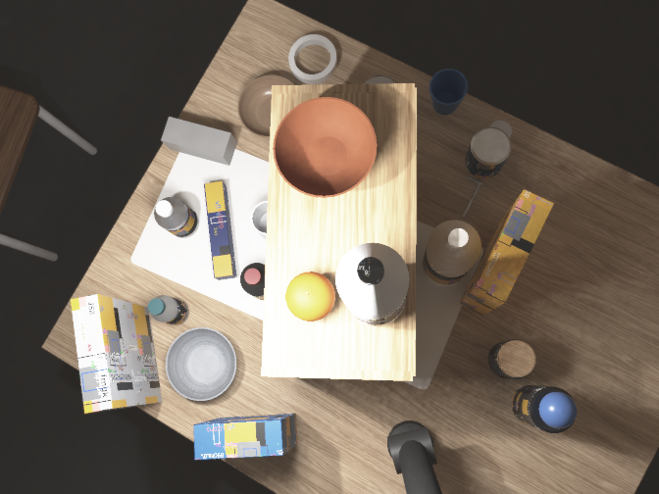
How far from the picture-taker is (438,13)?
2542mm

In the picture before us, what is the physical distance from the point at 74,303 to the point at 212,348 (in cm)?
33.5

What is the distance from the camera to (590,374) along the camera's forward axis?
4.822 feet

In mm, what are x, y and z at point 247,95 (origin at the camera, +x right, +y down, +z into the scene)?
(-170, -315, 1588)

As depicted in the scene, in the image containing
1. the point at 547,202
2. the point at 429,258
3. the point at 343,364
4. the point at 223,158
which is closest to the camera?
the point at 343,364

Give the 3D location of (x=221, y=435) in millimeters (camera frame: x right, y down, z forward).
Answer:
(-184, 321, 1297)

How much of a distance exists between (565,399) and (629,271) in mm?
402

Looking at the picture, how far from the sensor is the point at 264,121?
1597 millimetres

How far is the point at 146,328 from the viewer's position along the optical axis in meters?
1.51

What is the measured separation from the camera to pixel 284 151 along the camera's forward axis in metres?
1.17

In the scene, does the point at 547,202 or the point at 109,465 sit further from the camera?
the point at 109,465

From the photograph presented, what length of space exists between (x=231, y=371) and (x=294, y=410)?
0.472 feet

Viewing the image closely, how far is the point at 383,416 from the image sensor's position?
4.877 feet

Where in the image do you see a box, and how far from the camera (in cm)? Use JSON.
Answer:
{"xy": [220, 230], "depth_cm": 152.2}

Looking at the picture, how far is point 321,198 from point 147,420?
1481mm

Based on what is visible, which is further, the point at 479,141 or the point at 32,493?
the point at 32,493

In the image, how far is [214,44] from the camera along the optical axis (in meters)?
2.59

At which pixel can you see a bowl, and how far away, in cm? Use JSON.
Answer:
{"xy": [325, 147], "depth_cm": 119.0}

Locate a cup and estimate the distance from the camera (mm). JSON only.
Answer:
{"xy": [447, 90], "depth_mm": 1571}

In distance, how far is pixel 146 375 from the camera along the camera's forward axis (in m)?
1.46
